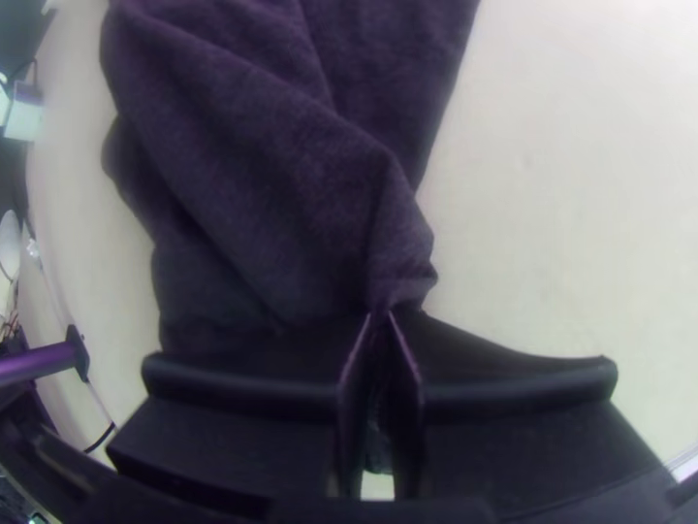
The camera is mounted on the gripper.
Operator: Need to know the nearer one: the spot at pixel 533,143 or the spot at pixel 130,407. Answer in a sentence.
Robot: The spot at pixel 533,143 is closer.
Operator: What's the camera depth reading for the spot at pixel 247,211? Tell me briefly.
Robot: About 13.2 centimeters.
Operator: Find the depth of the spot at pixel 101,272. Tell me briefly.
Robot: About 21.2 centimeters from the camera.
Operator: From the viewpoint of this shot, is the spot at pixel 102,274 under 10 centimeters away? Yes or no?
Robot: No
